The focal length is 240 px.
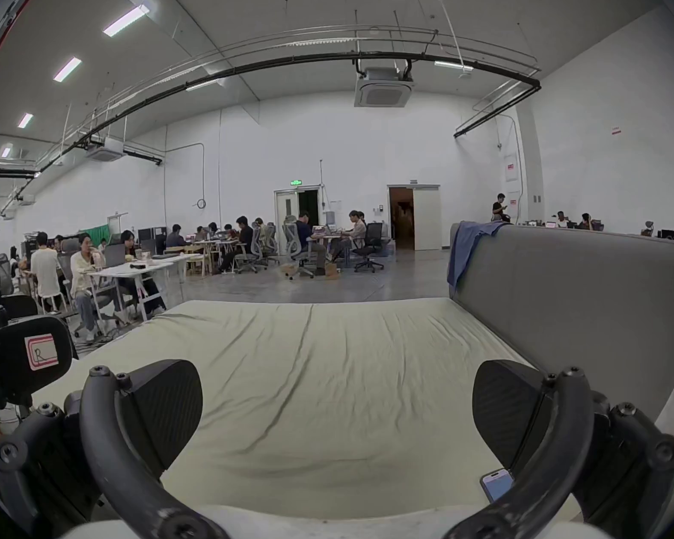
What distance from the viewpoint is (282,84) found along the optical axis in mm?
5763

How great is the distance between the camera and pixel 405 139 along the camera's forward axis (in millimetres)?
6747

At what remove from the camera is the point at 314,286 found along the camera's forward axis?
13.212 feet

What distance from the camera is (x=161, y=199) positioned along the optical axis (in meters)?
7.36

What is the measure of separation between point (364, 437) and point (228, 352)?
71.5cm

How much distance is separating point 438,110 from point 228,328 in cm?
857.2

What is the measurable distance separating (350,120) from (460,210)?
15.038 feet

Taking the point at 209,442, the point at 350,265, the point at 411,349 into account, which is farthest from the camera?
the point at 350,265

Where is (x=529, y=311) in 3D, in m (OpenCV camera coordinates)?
(0.719, 0.172, 0.724)

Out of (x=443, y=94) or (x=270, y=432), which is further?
(x=443, y=94)

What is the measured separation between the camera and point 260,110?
670.3 cm

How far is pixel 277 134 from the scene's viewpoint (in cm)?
687.6

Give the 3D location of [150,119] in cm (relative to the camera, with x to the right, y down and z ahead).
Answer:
(-681.3, -525.6, 594.1)

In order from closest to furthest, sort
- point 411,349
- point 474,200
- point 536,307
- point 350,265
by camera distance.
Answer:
point 536,307
point 411,349
point 350,265
point 474,200

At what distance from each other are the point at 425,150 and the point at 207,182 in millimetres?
7329

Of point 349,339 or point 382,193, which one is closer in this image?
point 349,339

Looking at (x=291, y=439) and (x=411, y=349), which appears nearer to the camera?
(x=291, y=439)

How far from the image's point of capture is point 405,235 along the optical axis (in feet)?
24.92

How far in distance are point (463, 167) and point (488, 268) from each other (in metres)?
7.47

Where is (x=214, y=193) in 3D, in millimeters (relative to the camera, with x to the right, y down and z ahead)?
(-4151, -2506, 7280)

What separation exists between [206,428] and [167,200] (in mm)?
9491

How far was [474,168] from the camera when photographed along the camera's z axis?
6758mm

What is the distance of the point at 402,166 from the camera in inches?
273.09
